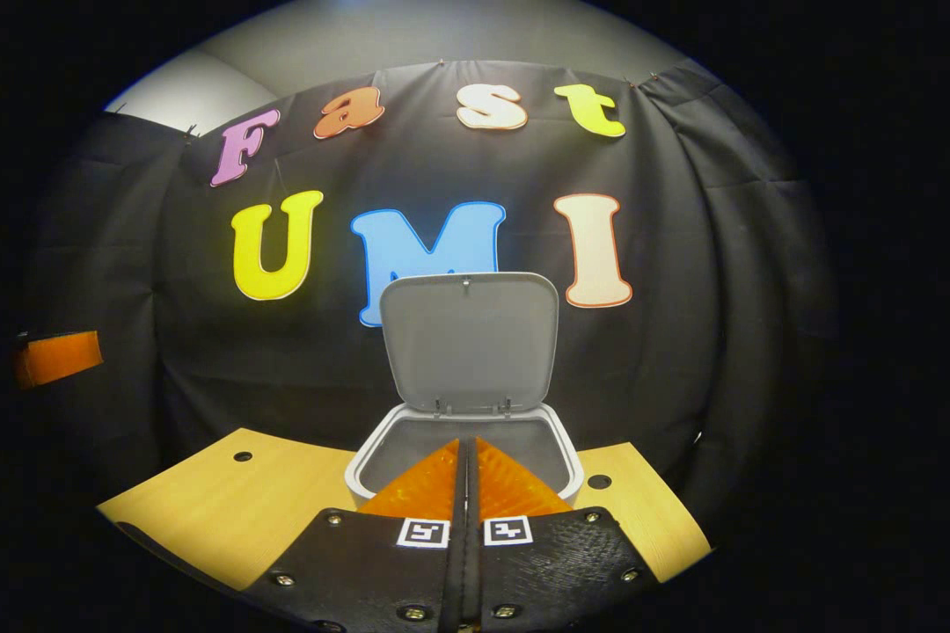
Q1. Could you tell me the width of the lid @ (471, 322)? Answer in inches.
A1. The lid @ (471, 322): about 8.1 in.

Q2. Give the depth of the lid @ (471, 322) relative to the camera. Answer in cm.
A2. It's 32.5 cm away.

